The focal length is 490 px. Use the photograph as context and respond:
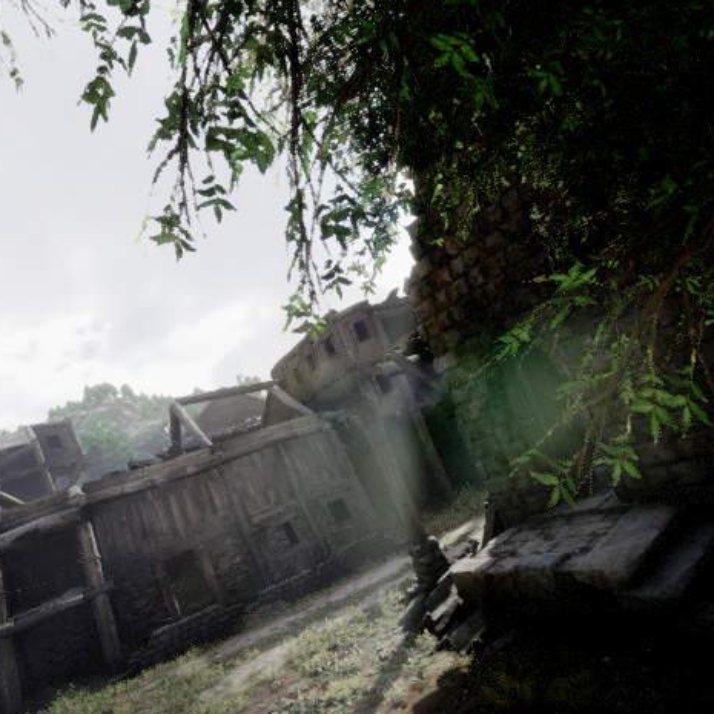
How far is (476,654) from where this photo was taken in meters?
7.37

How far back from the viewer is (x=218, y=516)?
18.0 meters

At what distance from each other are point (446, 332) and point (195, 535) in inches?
484

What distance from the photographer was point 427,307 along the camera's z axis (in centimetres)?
1110

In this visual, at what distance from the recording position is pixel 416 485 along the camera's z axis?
24.9m

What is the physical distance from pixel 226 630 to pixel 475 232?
12.4m

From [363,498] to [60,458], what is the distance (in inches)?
908

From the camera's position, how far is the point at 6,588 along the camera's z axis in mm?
14647

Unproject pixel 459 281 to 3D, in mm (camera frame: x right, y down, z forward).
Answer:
(2169, -1546, 10278)

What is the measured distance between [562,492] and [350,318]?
2355 centimetres

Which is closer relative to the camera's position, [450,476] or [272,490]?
[272,490]

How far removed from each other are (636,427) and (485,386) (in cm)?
301

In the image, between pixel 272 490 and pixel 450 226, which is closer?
pixel 450 226

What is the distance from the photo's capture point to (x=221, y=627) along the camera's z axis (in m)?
13.6

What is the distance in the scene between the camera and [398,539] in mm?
18698

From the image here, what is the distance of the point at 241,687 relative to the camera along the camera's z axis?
908cm

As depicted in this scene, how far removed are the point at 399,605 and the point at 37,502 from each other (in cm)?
1233

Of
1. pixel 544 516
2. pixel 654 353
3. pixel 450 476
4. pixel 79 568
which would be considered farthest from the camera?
pixel 450 476

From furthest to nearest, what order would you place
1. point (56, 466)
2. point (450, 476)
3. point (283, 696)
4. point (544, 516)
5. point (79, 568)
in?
point (56, 466)
point (450, 476)
point (79, 568)
point (544, 516)
point (283, 696)

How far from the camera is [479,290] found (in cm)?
994

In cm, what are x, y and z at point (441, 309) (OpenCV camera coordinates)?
(188, -102, 1080)

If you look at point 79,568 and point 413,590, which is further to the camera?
point 79,568

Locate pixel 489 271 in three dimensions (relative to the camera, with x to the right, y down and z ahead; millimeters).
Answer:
(2621, -1670, 9690)
